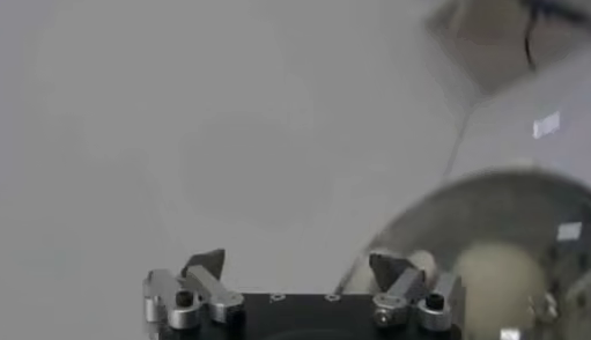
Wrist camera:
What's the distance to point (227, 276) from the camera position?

51.9 centimetres

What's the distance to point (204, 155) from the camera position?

53.8 centimetres

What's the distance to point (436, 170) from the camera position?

76.7 centimetres

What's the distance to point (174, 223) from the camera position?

50.0 centimetres

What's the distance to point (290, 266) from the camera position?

56.9 centimetres

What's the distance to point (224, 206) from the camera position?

53.7 centimetres

